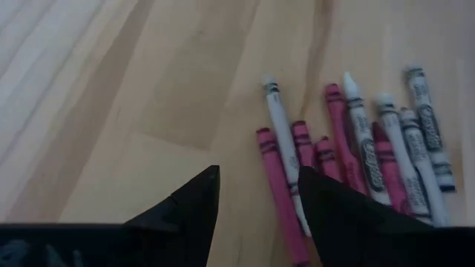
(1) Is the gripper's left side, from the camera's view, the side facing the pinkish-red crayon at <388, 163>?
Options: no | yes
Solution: no
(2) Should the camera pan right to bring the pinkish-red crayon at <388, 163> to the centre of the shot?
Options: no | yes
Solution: yes
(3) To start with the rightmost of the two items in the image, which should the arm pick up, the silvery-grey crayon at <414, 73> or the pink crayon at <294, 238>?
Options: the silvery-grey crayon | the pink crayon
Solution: the silvery-grey crayon
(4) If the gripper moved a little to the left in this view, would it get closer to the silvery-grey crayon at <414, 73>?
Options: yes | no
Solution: no
